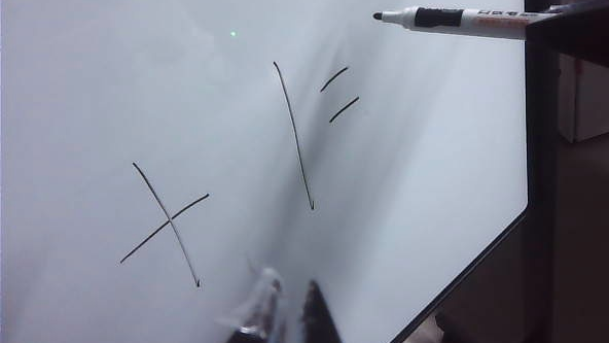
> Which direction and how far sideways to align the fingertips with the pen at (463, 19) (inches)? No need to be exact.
3 inches to the right.
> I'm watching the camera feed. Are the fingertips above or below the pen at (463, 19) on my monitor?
Below.
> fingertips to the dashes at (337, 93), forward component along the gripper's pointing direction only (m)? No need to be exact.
~0.24 metres.
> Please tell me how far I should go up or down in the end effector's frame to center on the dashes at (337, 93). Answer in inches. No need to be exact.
3 inches down.
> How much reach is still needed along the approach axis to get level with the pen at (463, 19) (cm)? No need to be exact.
~20 centimetres.
